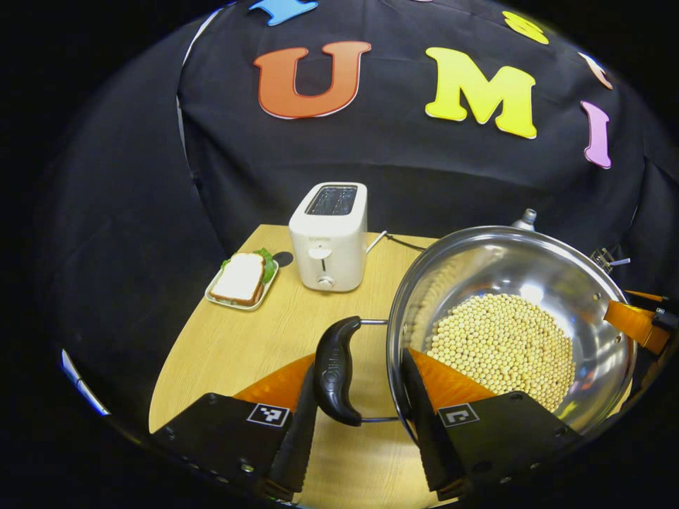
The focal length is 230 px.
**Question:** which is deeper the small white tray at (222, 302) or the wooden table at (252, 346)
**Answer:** The small white tray

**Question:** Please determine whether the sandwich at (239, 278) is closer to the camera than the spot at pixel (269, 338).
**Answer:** No

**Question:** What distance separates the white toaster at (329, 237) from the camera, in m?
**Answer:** 0.348 meters

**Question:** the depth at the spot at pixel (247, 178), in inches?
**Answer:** 24.1 inches

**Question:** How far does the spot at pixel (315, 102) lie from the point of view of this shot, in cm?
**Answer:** 46.0 centimeters

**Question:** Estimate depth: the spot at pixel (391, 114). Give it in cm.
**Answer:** 46.3 centimeters

